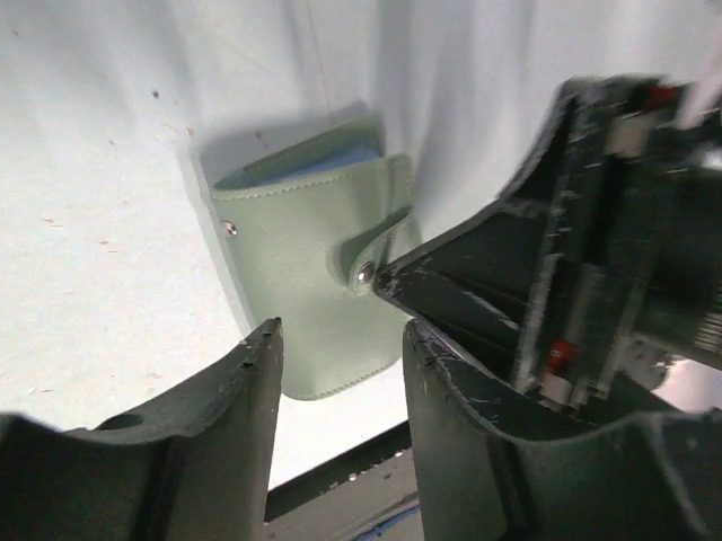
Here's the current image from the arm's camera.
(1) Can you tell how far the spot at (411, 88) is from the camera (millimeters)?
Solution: I'd estimate 206mm.
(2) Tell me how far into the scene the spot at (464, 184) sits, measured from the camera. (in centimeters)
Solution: Looks like 24.0cm.
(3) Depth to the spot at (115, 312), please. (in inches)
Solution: Around 7.2in.
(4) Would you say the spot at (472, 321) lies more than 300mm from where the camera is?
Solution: no
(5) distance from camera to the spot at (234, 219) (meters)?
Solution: Looks like 0.184m.
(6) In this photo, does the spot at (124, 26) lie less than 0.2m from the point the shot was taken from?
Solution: yes
